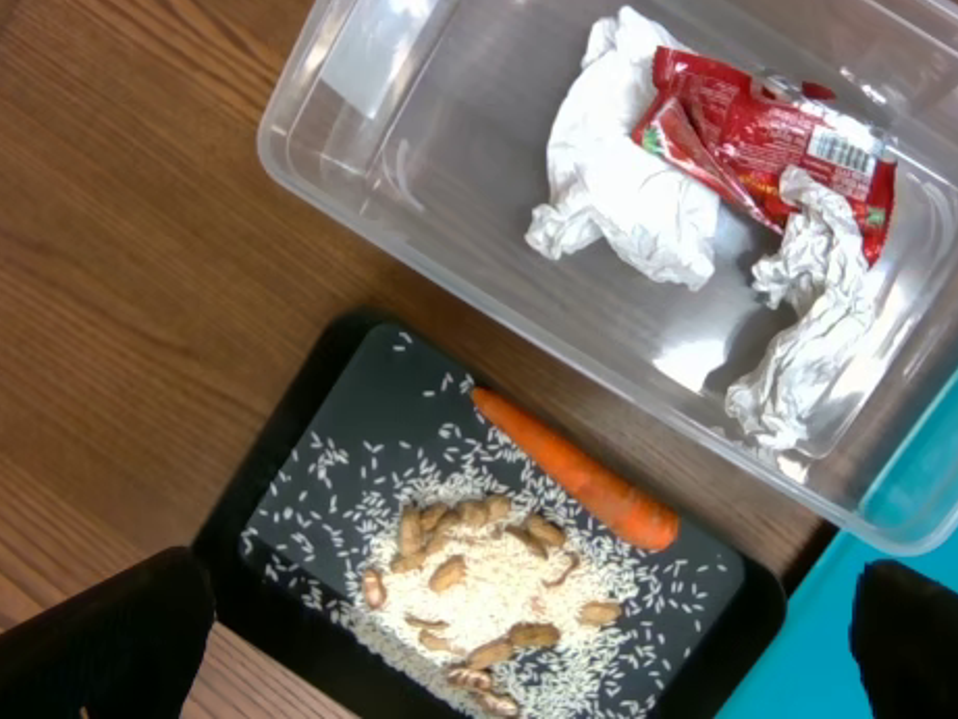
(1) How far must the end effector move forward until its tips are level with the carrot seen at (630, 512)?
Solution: 8 in
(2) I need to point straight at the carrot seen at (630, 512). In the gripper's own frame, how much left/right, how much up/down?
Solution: right 2 in / down 6 in
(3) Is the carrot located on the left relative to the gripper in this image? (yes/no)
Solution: no
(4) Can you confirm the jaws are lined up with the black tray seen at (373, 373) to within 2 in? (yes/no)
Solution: no
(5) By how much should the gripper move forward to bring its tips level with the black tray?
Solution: 10 in
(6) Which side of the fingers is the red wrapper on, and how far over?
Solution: right 4 in
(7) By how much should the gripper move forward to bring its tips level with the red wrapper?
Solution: 10 in
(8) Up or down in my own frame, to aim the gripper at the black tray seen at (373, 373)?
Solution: down
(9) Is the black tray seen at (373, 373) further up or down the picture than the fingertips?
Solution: up
